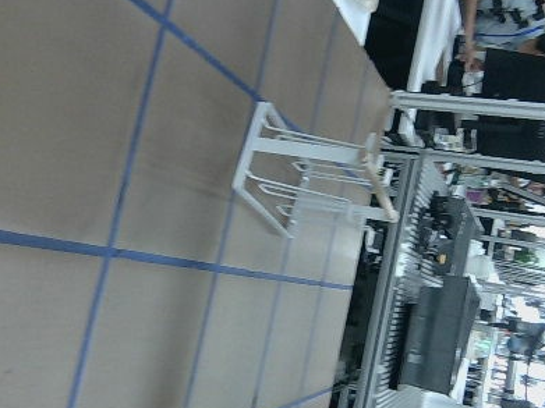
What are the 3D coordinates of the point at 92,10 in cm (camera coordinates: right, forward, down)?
(-15.3, 56.7, -16.5)

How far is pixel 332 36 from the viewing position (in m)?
1.087

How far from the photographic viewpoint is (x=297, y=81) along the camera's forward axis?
991mm

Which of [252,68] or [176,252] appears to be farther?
[252,68]

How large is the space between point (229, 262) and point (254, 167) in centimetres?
13.6

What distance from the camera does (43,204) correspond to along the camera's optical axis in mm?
550

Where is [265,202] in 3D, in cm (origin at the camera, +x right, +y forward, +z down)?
(-1.0, 95.0, -0.2)

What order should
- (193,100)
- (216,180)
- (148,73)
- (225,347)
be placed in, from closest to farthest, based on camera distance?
(148,73), (193,100), (216,180), (225,347)

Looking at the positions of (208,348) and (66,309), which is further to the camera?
(208,348)

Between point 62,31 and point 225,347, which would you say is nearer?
point 62,31

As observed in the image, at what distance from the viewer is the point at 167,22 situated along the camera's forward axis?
669 millimetres

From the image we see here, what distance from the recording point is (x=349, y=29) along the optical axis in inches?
45.71

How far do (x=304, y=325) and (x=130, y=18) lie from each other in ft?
2.346

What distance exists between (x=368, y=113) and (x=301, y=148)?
51.3cm

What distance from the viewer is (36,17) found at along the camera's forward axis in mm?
514

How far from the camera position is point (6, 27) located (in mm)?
490

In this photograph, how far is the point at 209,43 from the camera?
749 millimetres

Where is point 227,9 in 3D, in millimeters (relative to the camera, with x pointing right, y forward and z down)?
(-52, 772, -230)

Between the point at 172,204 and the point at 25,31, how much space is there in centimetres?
26.8

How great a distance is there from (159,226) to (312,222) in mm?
472

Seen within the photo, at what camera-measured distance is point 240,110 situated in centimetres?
83.7

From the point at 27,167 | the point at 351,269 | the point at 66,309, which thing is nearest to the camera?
the point at 27,167

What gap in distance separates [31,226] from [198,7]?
313 millimetres
